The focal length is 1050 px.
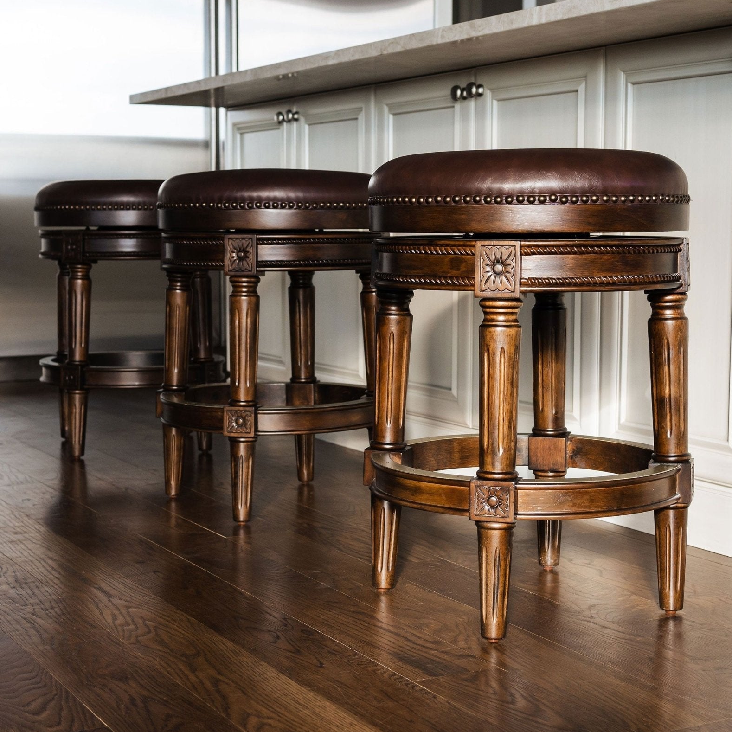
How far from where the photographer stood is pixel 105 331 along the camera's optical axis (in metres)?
3.91

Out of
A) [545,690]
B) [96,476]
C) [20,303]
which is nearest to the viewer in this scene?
[545,690]

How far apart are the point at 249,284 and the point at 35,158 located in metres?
2.28

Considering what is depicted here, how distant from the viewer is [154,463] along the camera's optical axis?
2.38 meters

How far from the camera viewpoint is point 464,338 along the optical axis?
219 cm

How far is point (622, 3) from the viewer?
1506 millimetres

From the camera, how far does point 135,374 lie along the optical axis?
2.34 meters

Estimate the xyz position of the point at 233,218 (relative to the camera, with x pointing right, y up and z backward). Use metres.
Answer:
(-0.22, 0.24, -1.75)

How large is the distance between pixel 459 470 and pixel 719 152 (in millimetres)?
822

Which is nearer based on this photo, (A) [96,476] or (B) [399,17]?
(A) [96,476]

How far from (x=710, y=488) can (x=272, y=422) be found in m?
0.73

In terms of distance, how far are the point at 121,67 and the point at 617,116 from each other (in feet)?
8.29

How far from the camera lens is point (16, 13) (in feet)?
12.1

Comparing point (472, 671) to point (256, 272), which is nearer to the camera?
point (472, 671)

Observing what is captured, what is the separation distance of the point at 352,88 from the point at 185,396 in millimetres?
860

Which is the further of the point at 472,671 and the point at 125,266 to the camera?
the point at 125,266

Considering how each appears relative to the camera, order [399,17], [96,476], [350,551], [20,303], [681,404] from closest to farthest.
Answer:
[681,404] → [350,551] → [96,476] → [399,17] → [20,303]

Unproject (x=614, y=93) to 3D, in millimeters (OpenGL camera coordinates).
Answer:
(423, 463, -1793)

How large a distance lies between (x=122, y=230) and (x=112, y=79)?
169cm

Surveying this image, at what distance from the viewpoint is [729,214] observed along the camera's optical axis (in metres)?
1.63

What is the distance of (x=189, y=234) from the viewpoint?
1.84 meters

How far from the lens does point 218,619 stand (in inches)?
52.9

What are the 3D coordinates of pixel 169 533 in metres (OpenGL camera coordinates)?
(-0.33, -0.28, -1.78)
